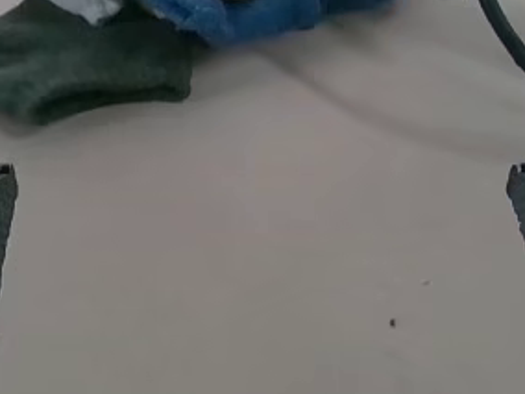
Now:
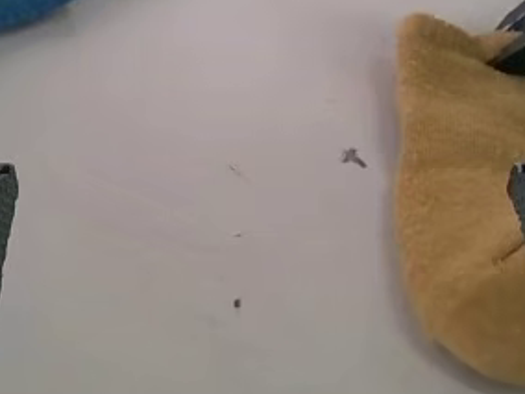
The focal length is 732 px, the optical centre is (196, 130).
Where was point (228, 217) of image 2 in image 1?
[441, 249]
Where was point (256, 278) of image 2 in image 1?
[465, 306]
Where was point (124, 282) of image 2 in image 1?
[347, 290]
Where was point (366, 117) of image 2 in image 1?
out of view
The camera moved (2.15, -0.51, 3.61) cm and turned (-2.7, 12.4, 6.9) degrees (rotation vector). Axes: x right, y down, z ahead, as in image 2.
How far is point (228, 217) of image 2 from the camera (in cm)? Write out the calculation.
In image 1: (441, 249)
Lens distortion: small
Without the rotation = (441, 249) rotated by (2.7, -12.4, -6.9) degrees = (283, 190)
Disparity in x = 283 − 228 = 55 px
Pixels from centre = 283 − 196 = 87 px
Depth = (focal length × move right − pixels from centre × move ahead) ÷ disparity = (732 × 2.15 − 87 × 3.61) ÷ 55 = (1573.8 − 314.07) ÷ 55 = 1259.73 ÷ 55 = 22.9 cm
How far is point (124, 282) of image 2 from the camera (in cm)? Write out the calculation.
In image 1: (347, 290)
Lens distortion: small
Without the rotation = (347, 290) rotated by (2.7, -12.4, -6.9) degrees = (202, 242)
Disparity in x = 202 − 124 = 78 px
Pixels from centre = 202 − 196 = 6 px
Depth = (focal length × move right − pixels from centre × move ahead) ÷ disparity = (732 × 2.15 − 6 × 3.61) ÷ 78 = (1573.8 − 21.66) ÷ 78 = 1552.14 ÷ 78 = 19.9 cm
